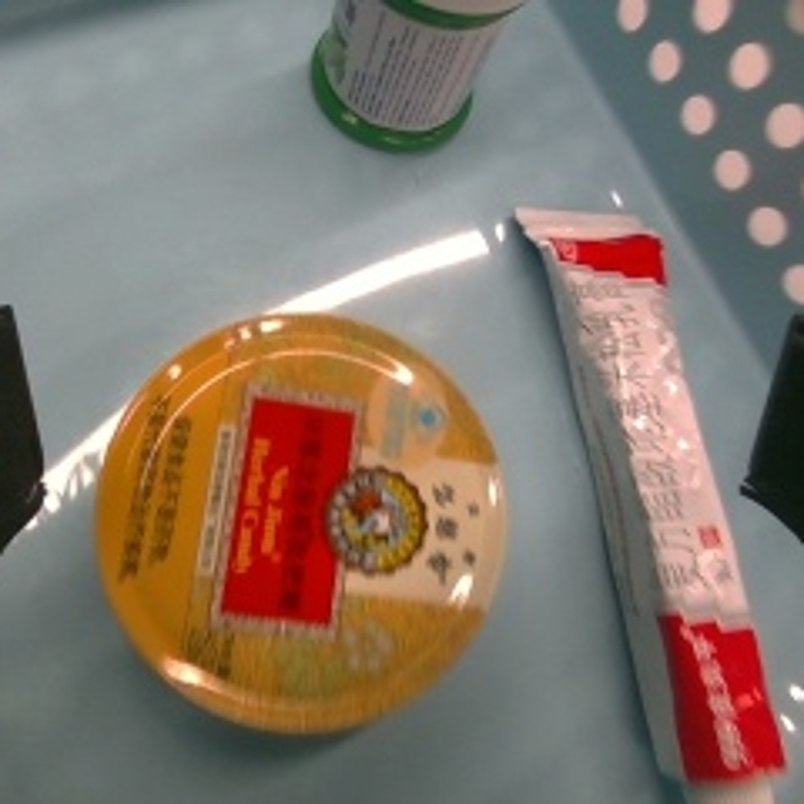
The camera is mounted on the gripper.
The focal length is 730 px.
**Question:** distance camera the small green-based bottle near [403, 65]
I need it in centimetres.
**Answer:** 14.7 centimetres

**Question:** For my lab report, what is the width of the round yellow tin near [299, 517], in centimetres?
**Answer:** 6.8 centimetres

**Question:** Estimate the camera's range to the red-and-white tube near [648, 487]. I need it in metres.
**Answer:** 0.141 metres

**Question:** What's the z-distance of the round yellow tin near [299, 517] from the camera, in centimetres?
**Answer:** 12.2 centimetres

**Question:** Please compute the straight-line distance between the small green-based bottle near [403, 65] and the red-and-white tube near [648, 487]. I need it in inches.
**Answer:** 3.8 inches

